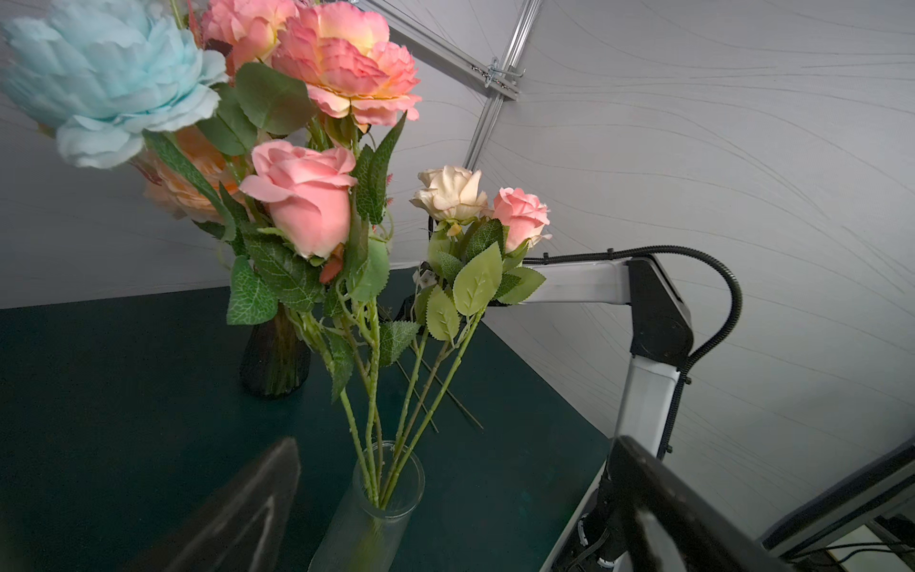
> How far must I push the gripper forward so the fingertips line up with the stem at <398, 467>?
Around 0.135 meters to go.
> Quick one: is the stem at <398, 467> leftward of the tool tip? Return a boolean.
True
